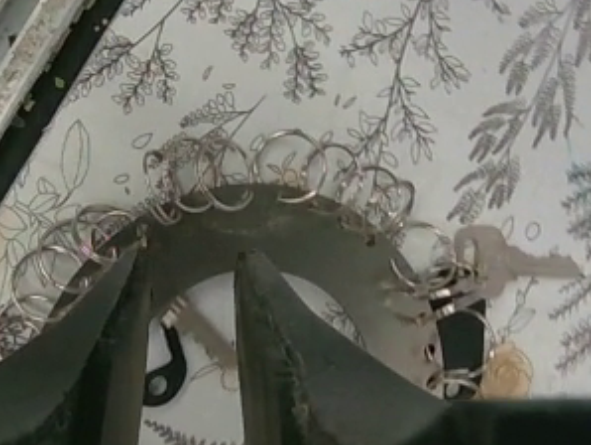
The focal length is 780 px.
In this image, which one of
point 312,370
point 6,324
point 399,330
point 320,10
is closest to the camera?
point 312,370

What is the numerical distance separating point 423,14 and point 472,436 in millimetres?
243

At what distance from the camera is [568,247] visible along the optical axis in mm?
294

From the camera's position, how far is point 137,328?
11.6 cm

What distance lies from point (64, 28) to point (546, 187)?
0.578 ft

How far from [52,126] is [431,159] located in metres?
0.126

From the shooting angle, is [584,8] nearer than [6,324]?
No

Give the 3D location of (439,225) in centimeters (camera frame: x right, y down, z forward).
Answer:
(4.8, 0.1, 27.4)

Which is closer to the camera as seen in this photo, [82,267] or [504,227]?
[82,267]

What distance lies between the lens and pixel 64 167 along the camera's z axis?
22.4cm

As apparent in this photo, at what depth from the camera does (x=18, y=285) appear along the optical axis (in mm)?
222

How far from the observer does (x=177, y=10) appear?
23.1cm

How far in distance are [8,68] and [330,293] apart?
124mm

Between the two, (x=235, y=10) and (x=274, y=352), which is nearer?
(x=274, y=352)

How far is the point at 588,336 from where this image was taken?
0.302 metres

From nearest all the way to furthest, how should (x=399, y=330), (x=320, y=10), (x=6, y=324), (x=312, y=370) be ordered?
(x=312, y=370) → (x=6, y=324) → (x=320, y=10) → (x=399, y=330)

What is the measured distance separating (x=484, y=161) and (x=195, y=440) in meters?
0.135

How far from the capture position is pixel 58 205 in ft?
0.736

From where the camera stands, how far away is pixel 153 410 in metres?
0.242

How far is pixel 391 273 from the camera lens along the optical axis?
0.267m

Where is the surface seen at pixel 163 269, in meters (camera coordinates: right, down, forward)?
(-0.041, 0.014, 0.237)

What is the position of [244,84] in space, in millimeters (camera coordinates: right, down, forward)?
(-16, -43, 242)

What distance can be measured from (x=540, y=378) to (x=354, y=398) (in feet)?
0.760
